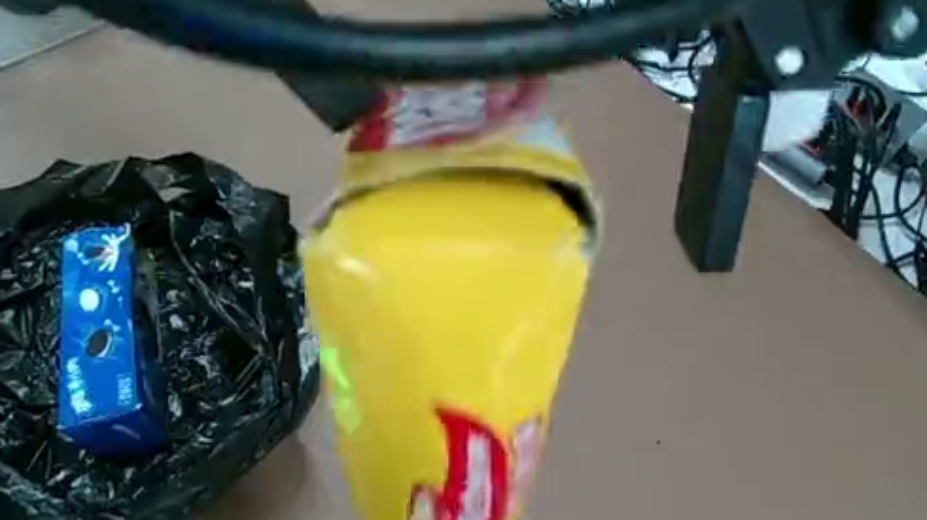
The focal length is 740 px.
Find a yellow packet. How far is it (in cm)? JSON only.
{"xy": [451, 252], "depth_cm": 7.9}
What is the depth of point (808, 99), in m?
0.145
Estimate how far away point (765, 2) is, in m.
0.122
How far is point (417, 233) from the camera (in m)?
0.080
